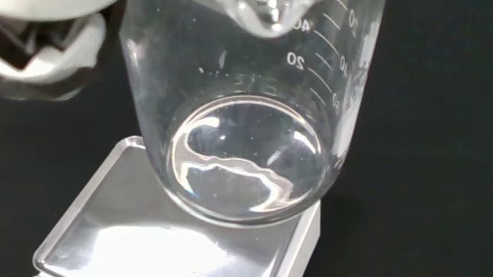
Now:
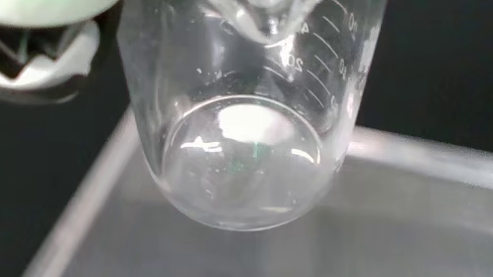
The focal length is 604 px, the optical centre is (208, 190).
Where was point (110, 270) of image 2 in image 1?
[99, 213]
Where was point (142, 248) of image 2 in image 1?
[114, 205]
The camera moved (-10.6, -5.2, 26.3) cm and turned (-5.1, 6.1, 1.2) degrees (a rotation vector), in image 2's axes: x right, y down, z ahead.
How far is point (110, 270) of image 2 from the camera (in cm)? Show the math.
Match in image 1: (99, 213)
Lens distortion: small
With the camera's turn undone = (99, 213) rotated by (5.1, -6.1, -1.2) degrees = (31, 162)
Shift in y = 162 - 270 = -108 px
Pixels from centre = 162 - 190 = -28 px
Depth = (focal length * move down - pixels from centre * move ahead) / shift = (604 * (-5.2) - (-28) * 26.3) / (-108) = (-3140.8 - (-736.4)) / (-108) = -2404.4 / (-108) = 22.3 cm
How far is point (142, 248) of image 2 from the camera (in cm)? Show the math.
Match in image 1: (114, 205)
Lens distortion: small
With the camera's turn undone = (114, 205) rotated by (5.1, -6.1, -1.2) degrees = (46, 154)
Shift in x = 46 - 142 = -96 px
Pixels from centre = 46 - 208 = -162 px
Depth = (focal length * move right - pixels from centre * move ahead) / shift = (604 * (-10.6) - (-162) * 26.3) / (-96) = (-6402.4 - (-4260.6)) / (-96) = -2141.8 / (-96) = 22.3 cm
